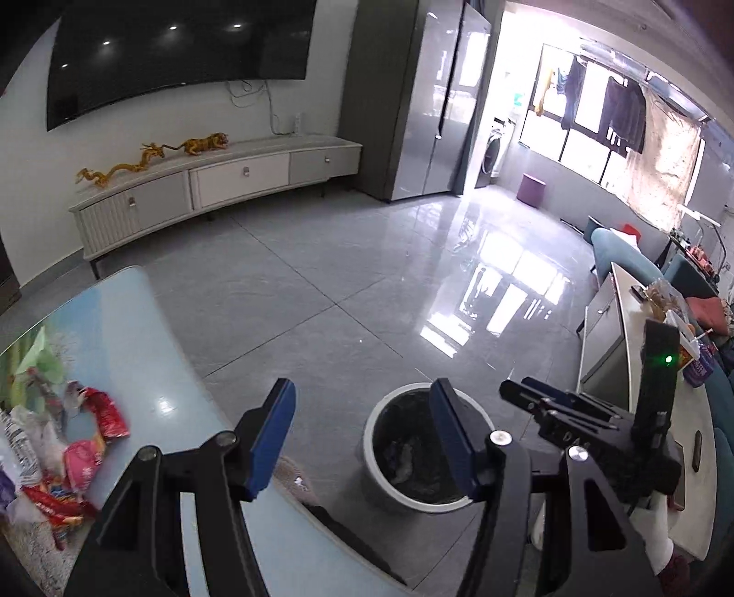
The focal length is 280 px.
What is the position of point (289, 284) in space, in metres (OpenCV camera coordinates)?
(-0.298, -0.103, 1.108)

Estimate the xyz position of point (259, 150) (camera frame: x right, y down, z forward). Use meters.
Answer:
(-0.568, -0.868, 1.292)

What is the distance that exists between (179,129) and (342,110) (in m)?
1.210

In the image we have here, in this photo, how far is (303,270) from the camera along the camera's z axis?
3.914 feet

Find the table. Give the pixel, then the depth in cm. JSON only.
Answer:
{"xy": [138, 330], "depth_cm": 27.1}

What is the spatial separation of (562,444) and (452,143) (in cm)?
238.7

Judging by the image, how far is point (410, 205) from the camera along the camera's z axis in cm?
199.8

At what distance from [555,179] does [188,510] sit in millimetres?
4113

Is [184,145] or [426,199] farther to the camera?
[426,199]

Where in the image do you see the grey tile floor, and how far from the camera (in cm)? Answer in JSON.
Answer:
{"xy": [320, 284], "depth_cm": 114.0}

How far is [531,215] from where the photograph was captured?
2.653 metres

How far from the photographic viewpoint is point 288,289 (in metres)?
1.087

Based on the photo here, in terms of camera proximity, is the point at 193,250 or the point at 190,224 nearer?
the point at 193,250

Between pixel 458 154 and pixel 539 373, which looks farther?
pixel 458 154

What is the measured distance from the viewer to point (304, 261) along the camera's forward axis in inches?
49.07

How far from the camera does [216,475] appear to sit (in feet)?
0.203

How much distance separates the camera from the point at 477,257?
61.12 inches

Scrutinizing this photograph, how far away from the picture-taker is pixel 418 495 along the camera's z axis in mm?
528

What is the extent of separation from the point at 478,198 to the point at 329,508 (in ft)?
9.468
